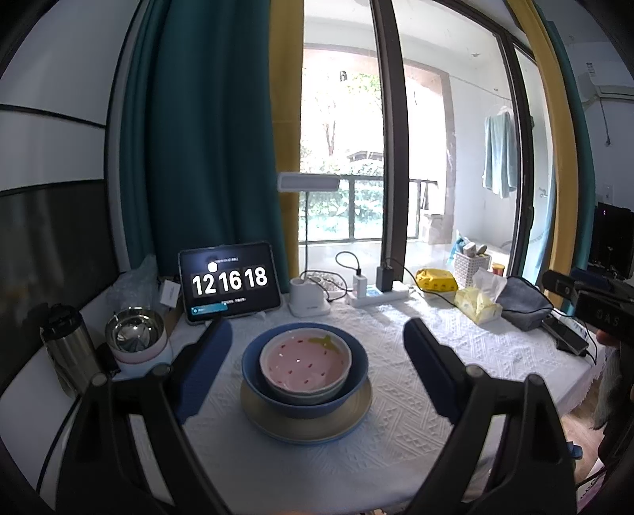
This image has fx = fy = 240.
Of the pair the tablet clock @ column 230, row 281 and the steel bowl @ column 134, row 337, the one farther out is the tablet clock.
The white tablecloth @ column 395, row 390 lies at roughly 34.9 cm from the camera.
From the camera's viewpoint, the closer of pixel column 324, row 390 and pixel column 158, row 111 is pixel column 324, row 390.
